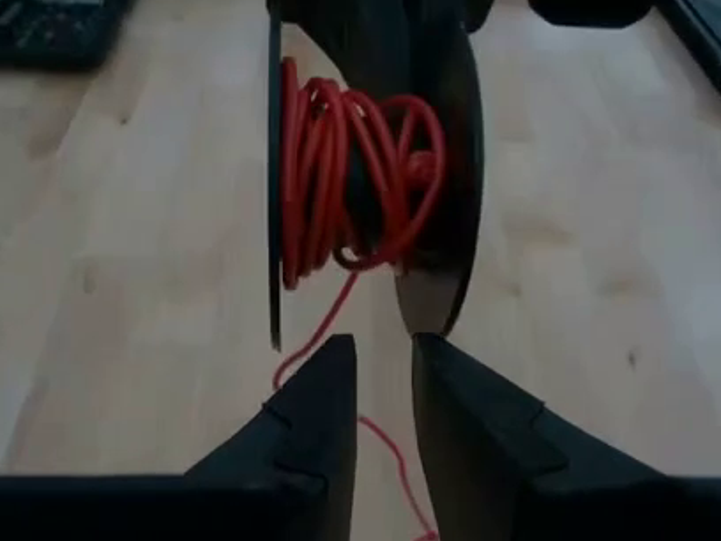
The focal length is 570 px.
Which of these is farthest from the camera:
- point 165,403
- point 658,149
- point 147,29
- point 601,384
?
point 147,29

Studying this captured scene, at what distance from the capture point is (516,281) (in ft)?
1.124

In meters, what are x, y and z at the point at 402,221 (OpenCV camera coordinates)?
(0.008, -0.009, 0.111)

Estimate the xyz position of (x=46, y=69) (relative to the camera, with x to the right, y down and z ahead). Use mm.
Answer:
(-253, -161, 443)

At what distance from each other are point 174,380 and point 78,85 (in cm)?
28.0

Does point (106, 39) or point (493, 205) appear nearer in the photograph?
point (493, 205)

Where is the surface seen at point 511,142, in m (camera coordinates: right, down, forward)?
(0.111, -0.094, 0.427)

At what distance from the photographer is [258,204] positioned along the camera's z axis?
366 mm

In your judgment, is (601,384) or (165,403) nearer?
(165,403)

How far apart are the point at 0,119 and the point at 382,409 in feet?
1.134

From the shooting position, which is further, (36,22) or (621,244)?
(36,22)

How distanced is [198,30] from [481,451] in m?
0.509

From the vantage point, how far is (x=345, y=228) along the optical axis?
11.1 cm

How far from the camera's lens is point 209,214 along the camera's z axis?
35.7 centimetres

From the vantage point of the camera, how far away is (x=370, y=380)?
0.965 ft

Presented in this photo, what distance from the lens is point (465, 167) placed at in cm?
10.8

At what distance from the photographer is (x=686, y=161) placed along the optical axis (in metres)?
0.426

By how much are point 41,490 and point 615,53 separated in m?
0.580

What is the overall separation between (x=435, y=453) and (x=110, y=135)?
1.261ft

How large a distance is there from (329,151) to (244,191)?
27.8cm

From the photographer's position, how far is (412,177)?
112mm

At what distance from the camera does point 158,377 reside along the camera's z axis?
11.19 inches

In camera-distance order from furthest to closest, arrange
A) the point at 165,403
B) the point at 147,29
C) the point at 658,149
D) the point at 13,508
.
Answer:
the point at 147,29 > the point at 658,149 > the point at 165,403 > the point at 13,508
